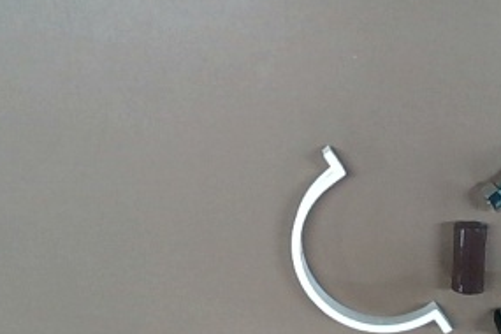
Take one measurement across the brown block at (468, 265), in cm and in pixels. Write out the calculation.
Real span ≈ 6.4 cm
Endpoints: (467, 294), (471, 222)
Span in the image = √((471 - 467)² + (294 - 222)²) = 72 px
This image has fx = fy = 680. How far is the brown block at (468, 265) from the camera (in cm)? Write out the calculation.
Depth = focal length × real span / span in the image = 680 × 6.4 / 72 = 60.4 cm
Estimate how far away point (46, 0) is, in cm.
61.0
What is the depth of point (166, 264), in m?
0.644
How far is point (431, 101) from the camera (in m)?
0.603
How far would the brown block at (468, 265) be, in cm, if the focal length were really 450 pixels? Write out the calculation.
Depth = focal length × real span / span in the image = 450 × 6.4 / 72 = 40.0 cm
